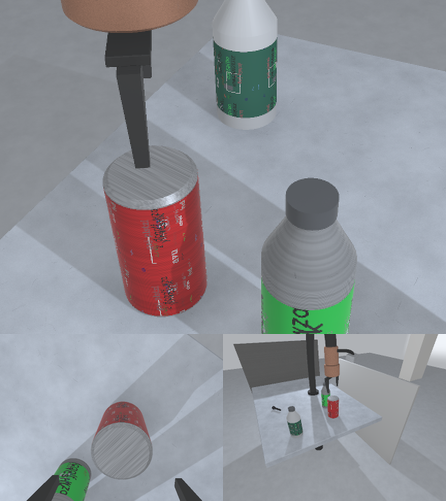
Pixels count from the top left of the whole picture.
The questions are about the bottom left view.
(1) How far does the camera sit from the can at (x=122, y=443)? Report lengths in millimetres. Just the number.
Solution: 220
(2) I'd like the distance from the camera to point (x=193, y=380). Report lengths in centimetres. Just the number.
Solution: 31.7
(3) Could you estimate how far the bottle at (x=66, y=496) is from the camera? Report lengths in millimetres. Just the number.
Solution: 269
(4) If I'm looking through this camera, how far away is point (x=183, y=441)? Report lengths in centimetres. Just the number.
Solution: 34.3
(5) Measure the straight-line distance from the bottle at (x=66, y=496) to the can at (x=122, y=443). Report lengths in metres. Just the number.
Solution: 0.110
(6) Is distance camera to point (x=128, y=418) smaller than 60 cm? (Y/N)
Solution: Y.
